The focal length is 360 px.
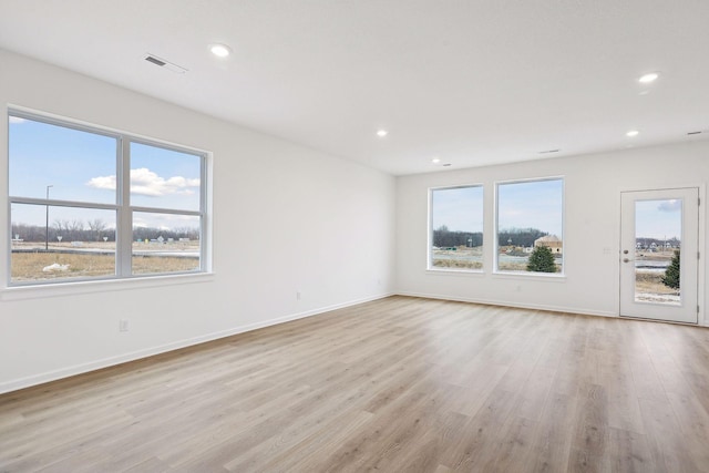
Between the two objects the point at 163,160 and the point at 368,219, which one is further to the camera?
the point at 368,219

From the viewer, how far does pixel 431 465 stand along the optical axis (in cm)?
201

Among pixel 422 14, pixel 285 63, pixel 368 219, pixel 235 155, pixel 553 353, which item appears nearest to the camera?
pixel 422 14

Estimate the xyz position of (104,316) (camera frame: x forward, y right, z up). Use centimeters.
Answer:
(349, -244, -78)

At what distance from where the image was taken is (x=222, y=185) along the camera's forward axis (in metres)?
4.61

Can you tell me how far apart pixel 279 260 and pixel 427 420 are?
346cm

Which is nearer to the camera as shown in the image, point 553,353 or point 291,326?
point 553,353

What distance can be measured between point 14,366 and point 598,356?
18.4 ft

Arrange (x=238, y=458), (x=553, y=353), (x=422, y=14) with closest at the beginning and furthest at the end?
(x=238, y=458) → (x=422, y=14) → (x=553, y=353)

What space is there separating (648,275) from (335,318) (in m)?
5.08

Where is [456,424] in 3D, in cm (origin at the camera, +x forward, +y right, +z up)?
(245, 70, -129)

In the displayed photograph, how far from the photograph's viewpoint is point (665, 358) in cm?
389

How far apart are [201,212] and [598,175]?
635cm

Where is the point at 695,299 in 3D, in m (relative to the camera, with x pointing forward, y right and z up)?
(5.42, 5.17, -0.96)

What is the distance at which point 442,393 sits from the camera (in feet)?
9.68

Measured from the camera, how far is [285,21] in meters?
2.53

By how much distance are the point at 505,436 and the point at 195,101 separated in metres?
4.28

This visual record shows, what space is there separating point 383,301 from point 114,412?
5265 millimetres

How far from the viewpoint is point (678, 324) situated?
547 centimetres

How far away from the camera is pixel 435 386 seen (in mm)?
3107

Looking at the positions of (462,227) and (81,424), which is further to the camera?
(462,227)

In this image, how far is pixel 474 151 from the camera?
19.7 ft

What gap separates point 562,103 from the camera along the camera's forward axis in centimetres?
394
